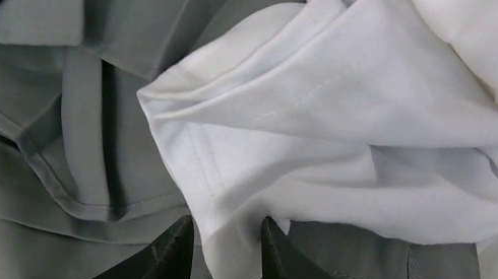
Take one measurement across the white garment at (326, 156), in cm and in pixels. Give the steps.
Actual size ~ 13.6 cm
Opposite edges: (203, 245), (459, 62)
Apparent size = sqrt((459 - 203)**2 + (245 - 62)**2) = 315 px
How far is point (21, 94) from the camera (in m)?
0.21
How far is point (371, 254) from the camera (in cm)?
15.7
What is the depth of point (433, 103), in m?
0.14
